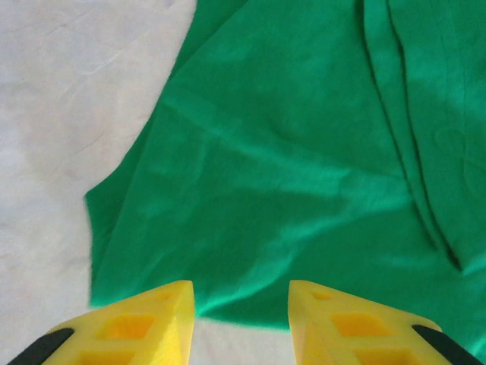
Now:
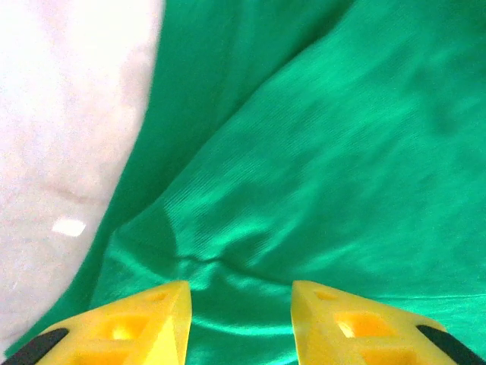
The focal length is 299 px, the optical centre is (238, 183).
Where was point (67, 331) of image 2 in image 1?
on the gripper
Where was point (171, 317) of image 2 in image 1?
on the gripper
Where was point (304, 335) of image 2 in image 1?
on the gripper
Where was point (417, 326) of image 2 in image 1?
on the gripper
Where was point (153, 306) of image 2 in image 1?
on the gripper
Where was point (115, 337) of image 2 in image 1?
on the gripper
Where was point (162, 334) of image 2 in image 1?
on the gripper
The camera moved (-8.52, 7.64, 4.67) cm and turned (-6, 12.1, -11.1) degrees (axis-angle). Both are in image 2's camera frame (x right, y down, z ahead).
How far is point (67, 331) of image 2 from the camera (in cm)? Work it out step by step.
Match in image 1: it moves with the camera, so can't triangulate
Depth by eye ≈ 6.2 cm
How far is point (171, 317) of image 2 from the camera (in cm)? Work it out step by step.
Match in image 1: it moves with the camera, so can't triangulate
Depth by eye ≈ 7.0 cm
